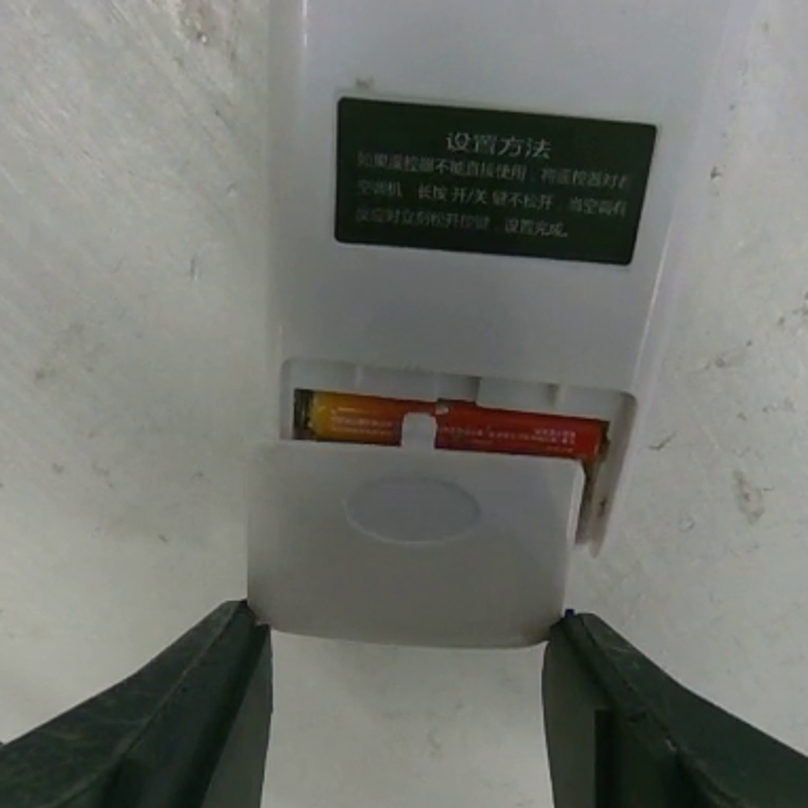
closer one (the battery, the dark label):
The dark label
the dark label at (479, 180) → the battery at (335, 417) length:
3.9 centimeters
the dark label width (real):
1.6 centimeters
